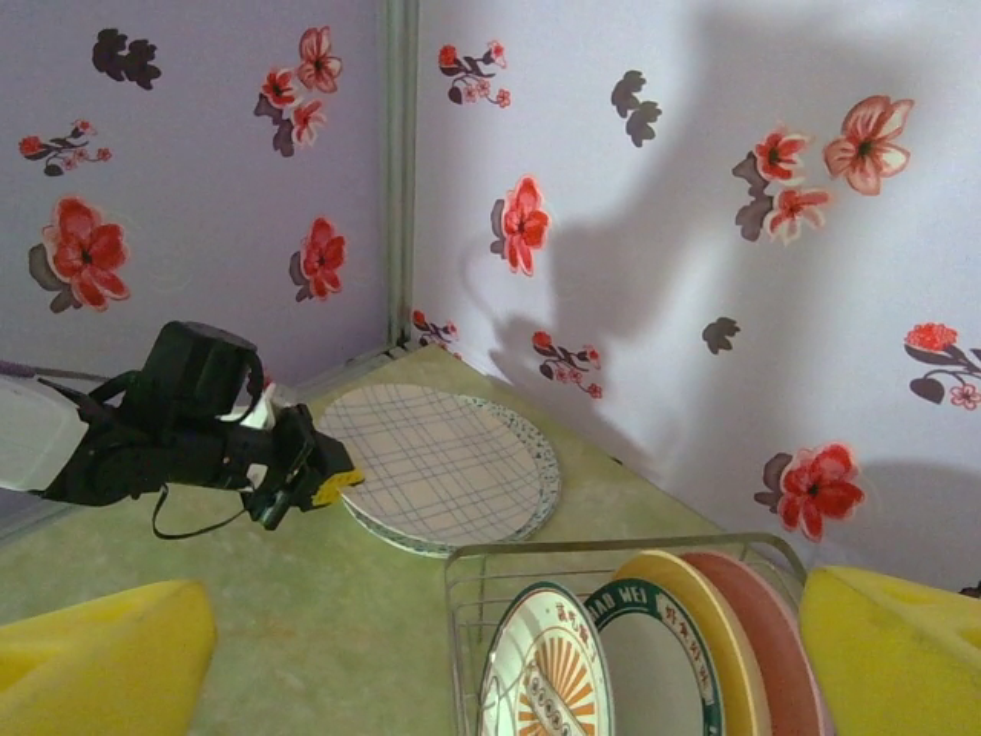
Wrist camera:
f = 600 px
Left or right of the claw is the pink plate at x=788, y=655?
right
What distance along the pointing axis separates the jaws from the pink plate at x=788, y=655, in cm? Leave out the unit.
17.0
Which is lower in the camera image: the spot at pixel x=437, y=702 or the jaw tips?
the spot at pixel x=437, y=702
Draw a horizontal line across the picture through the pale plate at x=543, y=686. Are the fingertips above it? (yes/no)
yes
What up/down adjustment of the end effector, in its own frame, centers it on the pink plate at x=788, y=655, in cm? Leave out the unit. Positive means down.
21.8
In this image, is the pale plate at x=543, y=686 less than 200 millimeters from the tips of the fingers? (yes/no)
no
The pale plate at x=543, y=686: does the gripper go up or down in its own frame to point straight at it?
down
